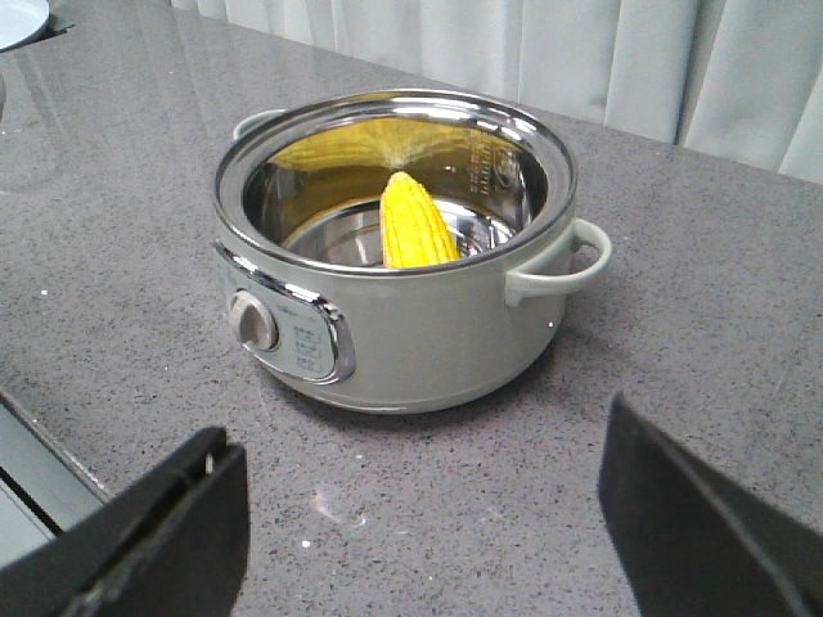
From the hand's current position, the pot @ (361,334) is to the left.
Counting only the direction the gripper points, the corn @ (416,237) is ahead of the jaw tips by 31.4 cm.
